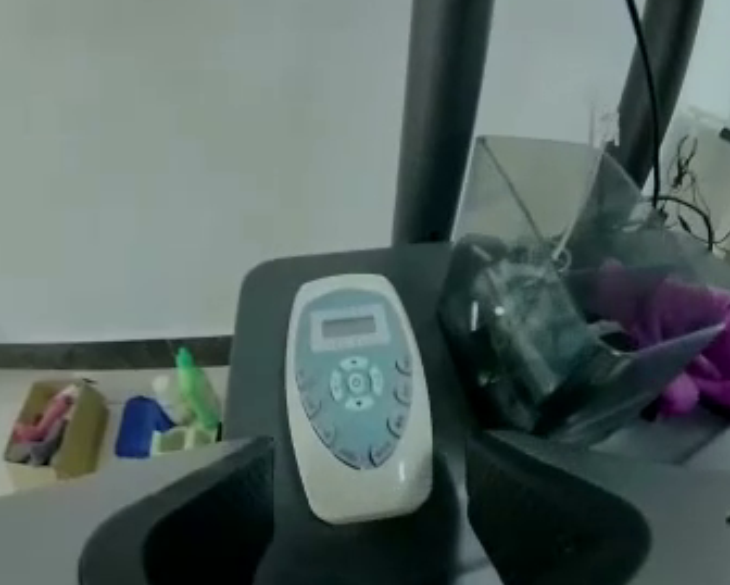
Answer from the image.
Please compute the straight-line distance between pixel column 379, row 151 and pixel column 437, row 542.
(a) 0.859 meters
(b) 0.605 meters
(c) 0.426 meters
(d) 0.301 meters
b
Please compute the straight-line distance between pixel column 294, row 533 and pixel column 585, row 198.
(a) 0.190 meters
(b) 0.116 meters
a
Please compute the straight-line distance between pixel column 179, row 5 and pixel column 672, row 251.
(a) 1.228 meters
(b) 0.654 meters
b
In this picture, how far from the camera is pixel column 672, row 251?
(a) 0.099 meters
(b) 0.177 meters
a
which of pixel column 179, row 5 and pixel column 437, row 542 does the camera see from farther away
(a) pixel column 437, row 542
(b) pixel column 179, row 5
b
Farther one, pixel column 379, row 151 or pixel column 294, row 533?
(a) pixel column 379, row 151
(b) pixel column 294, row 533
a
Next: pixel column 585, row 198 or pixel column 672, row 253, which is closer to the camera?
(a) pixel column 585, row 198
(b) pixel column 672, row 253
b
